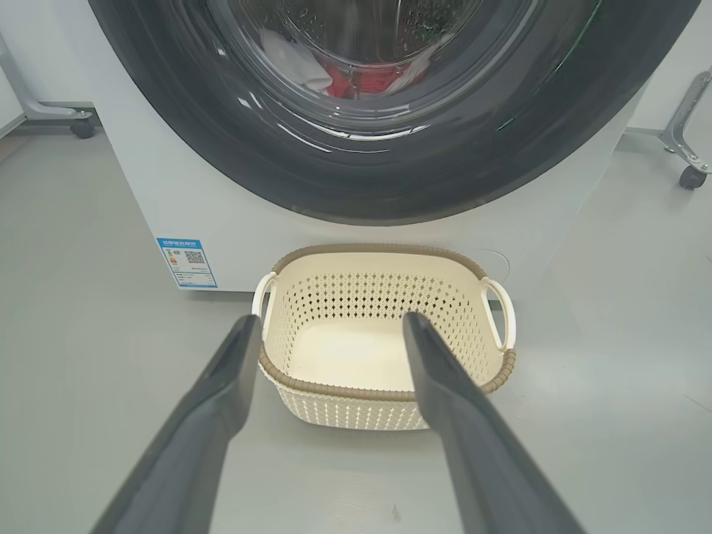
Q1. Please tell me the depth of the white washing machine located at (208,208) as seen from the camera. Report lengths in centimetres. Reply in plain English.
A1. Somewhere near 45.9 centimeters.

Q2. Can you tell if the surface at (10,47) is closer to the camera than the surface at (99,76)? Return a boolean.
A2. false

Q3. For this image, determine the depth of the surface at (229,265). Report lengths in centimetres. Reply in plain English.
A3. Looks like 53.4 centimeters.

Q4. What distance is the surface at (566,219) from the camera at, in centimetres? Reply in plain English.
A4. Estimated at 47.9 centimeters.

